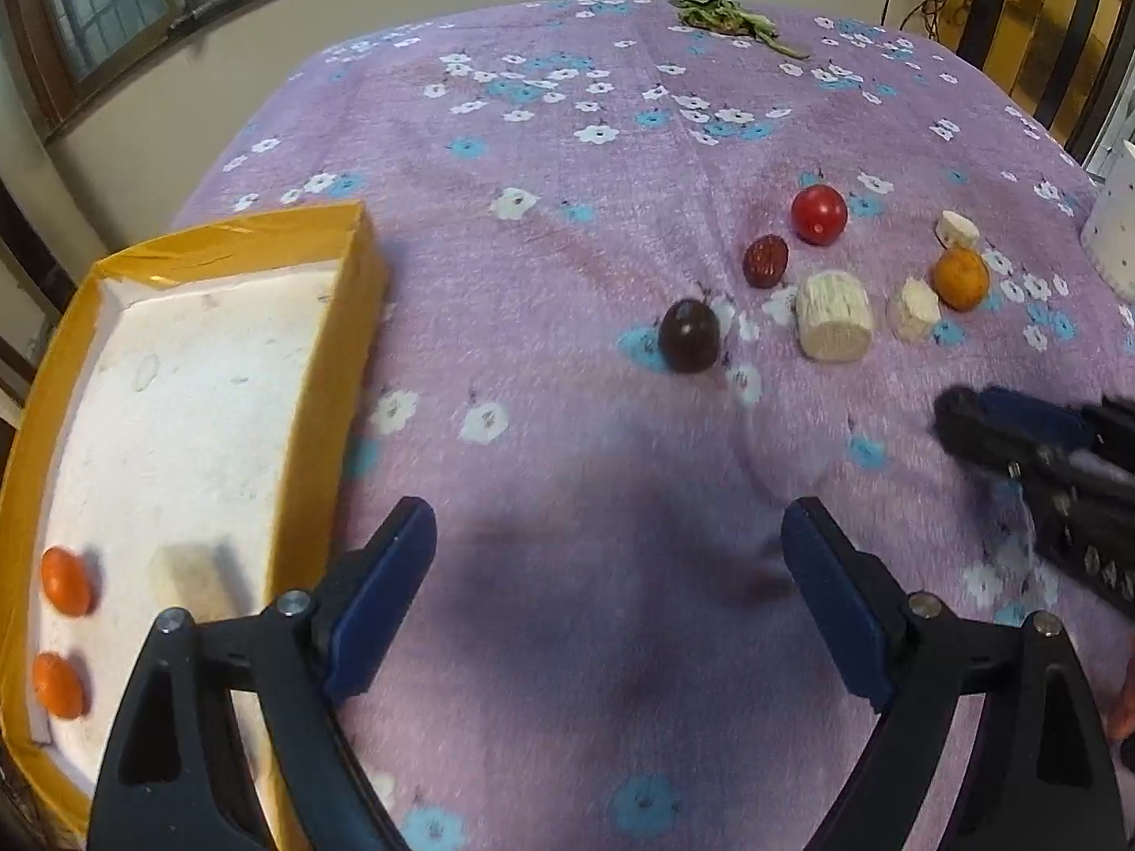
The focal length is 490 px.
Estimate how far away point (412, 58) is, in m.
0.358
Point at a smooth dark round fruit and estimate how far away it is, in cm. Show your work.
Position in the image: (691, 327)
Endpoints: (689, 299), (689, 372)
Apparent size = 372 - 299 = 73 px
True size ≈ 2.7 cm
Distance = focal length · true size / apparent size = 490 · 2.7 / 73 = 18.1 cm
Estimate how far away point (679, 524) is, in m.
0.154
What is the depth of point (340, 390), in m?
0.162
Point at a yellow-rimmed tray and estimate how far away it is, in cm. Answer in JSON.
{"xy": [190, 410], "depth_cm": 17.2}
